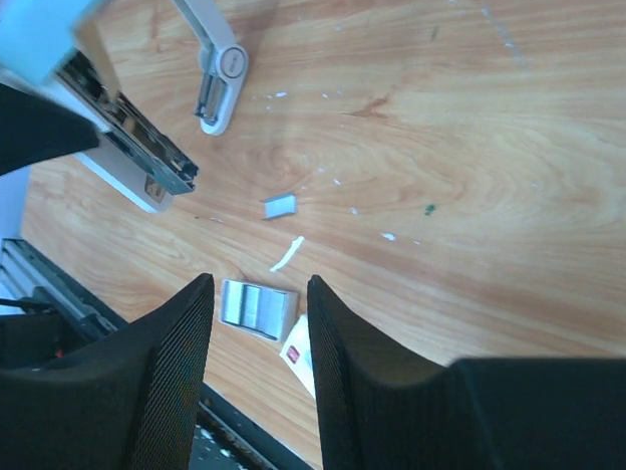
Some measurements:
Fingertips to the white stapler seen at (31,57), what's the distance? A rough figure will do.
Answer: 10cm.
